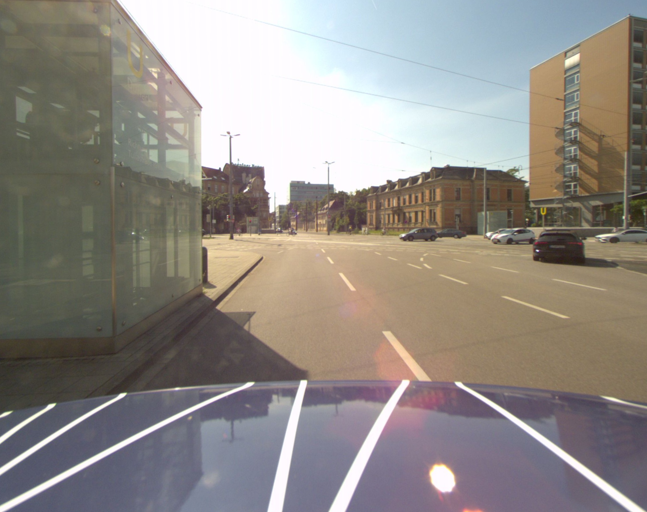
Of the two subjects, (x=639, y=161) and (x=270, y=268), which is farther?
(x=639, y=161)

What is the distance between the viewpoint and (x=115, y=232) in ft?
11.1

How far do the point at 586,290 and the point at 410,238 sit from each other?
26.2m

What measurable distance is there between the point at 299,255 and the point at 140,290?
14761 mm

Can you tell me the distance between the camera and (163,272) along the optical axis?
4.75 m

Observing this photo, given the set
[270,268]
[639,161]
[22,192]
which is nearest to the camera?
[22,192]

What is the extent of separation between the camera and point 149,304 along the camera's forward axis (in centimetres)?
431

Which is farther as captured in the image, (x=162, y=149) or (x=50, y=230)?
(x=162, y=149)

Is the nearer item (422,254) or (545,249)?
(545,249)

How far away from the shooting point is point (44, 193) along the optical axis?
310cm

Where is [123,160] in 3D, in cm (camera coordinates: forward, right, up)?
(349, -248, 117)

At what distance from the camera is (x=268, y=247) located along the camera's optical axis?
82.6 ft

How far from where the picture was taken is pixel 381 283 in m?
9.10

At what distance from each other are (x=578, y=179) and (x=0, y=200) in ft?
271

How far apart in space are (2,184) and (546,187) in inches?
3380

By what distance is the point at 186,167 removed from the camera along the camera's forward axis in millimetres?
5635

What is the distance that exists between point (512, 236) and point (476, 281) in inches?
893

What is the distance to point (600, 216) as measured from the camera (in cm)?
6023

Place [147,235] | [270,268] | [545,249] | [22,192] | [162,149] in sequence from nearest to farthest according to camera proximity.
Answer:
[22,192], [147,235], [162,149], [270,268], [545,249]

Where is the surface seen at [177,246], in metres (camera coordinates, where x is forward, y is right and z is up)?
(5.32, -2.65, 0.18)

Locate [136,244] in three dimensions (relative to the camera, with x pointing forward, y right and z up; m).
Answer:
(3.88, -2.50, 0.16)

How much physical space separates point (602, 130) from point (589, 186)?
407 inches

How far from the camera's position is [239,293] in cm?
791
